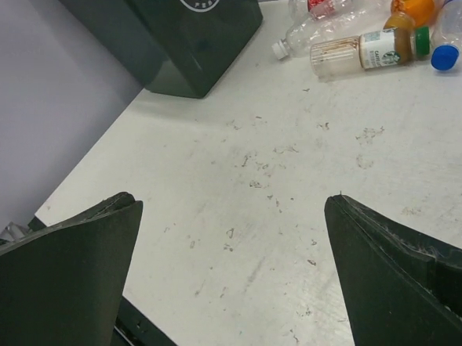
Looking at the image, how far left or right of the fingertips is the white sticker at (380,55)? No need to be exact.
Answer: right by 21 centimetres
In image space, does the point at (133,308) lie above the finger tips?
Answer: no
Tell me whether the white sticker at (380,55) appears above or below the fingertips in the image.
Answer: above
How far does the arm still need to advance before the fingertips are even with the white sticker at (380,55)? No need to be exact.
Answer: 35 centimetres
